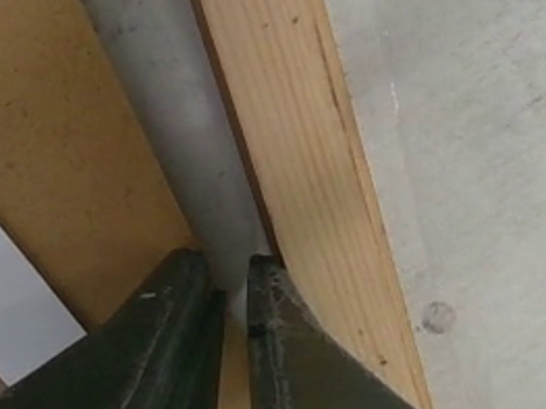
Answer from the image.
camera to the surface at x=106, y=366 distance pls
9.4cm
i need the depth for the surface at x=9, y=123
14.2cm
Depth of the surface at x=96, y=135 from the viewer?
14.5cm
